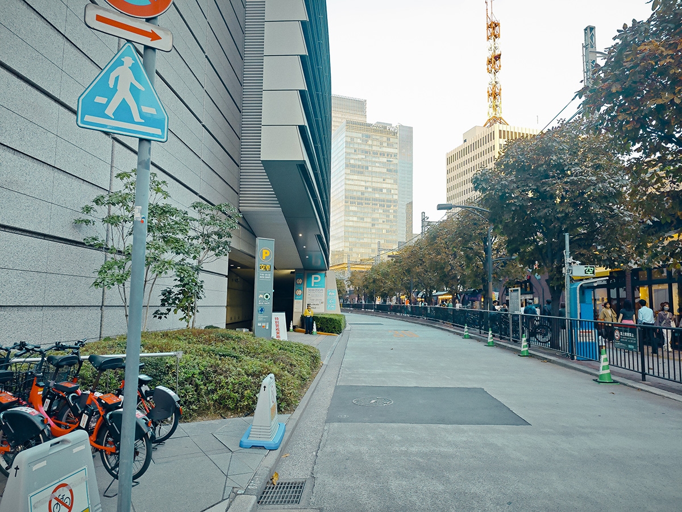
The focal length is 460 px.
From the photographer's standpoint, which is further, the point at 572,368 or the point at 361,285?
the point at 361,285

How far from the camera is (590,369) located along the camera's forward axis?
38.8 feet

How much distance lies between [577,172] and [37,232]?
15.6 metres

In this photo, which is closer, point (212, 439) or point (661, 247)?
point (212, 439)

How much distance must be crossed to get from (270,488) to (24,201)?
20.1 feet

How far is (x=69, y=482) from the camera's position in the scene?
109 inches

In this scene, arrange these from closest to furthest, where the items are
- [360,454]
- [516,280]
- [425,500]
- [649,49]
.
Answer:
[425,500] < [360,454] < [649,49] < [516,280]

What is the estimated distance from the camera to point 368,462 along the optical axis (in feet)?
16.8

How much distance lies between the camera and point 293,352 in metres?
10.8

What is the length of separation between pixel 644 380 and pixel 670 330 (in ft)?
4.17

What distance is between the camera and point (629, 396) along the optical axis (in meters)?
8.87

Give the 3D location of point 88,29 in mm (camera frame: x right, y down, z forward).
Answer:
(-4939, -4417, 9055)

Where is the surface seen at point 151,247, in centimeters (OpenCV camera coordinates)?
(-364, -17, 891)

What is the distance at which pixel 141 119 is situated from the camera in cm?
317

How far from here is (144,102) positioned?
10.5ft

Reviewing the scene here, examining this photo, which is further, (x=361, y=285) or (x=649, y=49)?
(x=361, y=285)

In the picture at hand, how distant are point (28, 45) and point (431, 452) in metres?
8.57

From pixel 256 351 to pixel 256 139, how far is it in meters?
14.0

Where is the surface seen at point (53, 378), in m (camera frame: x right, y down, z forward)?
(-3.05, 1.29, 4.91)

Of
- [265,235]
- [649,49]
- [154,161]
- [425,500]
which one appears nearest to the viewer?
[425,500]

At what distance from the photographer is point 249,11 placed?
71.6 feet

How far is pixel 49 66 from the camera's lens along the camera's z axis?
26.2 ft

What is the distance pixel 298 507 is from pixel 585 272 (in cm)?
1259
